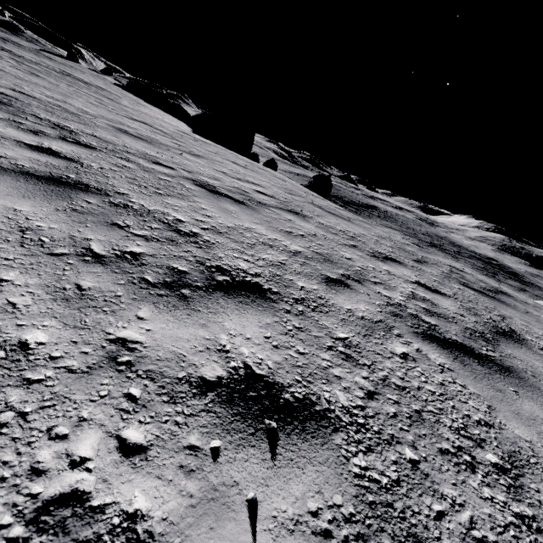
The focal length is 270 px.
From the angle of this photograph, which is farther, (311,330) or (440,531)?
(311,330)

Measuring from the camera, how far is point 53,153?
3.48 m

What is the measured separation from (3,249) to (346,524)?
88.4 inches

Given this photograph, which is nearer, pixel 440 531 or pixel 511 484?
pixel 440 531

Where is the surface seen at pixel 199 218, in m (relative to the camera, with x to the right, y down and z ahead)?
(-0.88, -0.65, 3.34)

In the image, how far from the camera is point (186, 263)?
7.40ft

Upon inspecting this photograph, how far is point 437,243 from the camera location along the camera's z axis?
5619 centimetres

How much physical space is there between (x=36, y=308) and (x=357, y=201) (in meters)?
73.0

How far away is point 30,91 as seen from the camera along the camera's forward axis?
709cm

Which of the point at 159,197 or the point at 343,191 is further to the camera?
the point at 343,191

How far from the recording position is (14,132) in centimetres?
363

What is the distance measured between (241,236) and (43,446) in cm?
266

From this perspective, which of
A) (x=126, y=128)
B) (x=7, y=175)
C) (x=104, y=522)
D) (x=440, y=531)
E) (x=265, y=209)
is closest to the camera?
(x=104, y=522)

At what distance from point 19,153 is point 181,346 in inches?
130

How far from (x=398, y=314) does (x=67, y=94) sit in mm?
12412

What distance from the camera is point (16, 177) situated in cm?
249

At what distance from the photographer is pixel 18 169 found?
267 cm

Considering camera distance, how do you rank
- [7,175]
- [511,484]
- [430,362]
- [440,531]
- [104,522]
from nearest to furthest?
[104,522] → [440,531] → [511,484] → [430,362] → [7,175]

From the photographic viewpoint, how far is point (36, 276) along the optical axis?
1.53 meters

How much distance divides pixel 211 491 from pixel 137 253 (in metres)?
1.71

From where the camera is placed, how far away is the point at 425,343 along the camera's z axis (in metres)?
2.59

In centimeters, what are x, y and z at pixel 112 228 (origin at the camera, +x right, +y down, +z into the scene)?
(-136, -37, 232)

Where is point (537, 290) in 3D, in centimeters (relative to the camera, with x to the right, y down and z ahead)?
(4938, 354, 5041)
